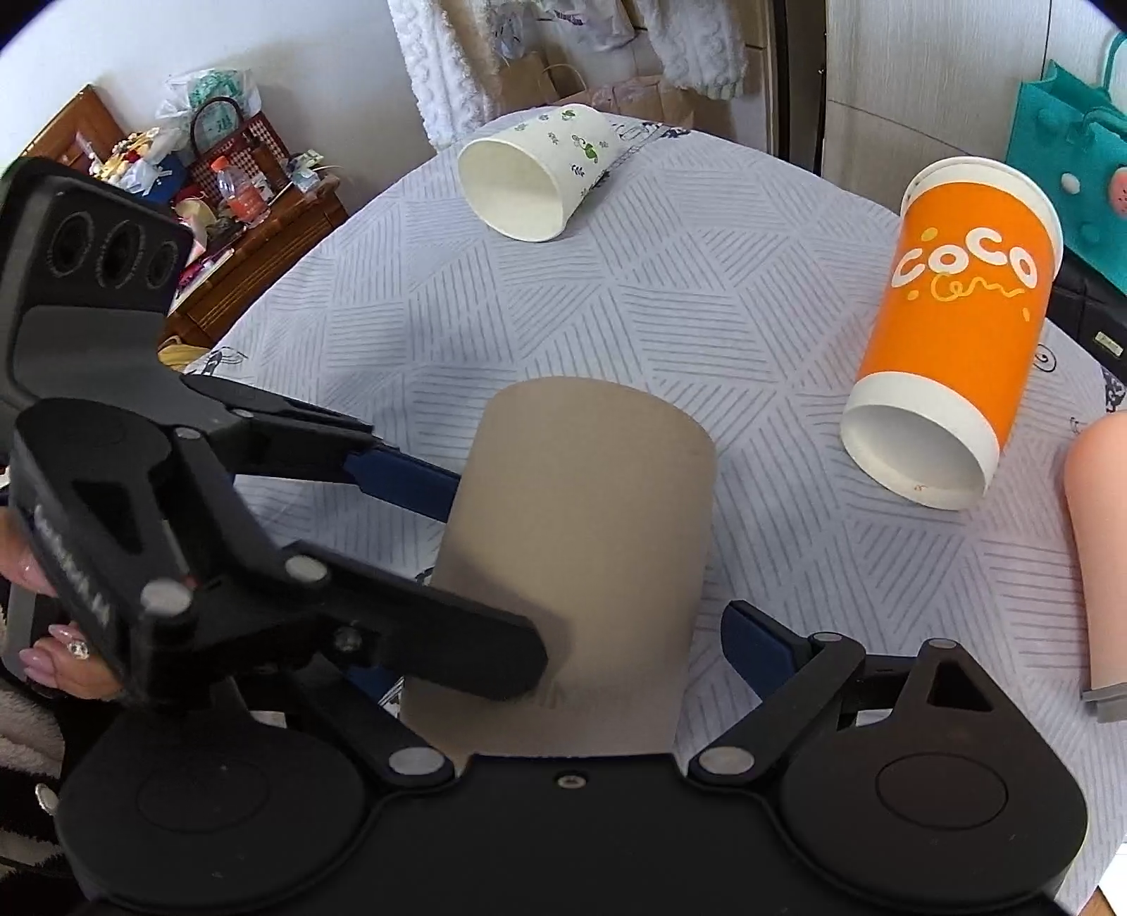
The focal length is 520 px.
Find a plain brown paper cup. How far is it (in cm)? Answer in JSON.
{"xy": [570, 556], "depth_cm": 10.7}
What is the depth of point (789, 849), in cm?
4.0
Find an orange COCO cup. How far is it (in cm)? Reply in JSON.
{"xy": [950, 380], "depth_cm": 12.6}
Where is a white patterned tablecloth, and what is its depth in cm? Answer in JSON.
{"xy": [634, 296], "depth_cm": 24.0}
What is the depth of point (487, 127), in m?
0.357
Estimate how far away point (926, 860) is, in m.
0.033
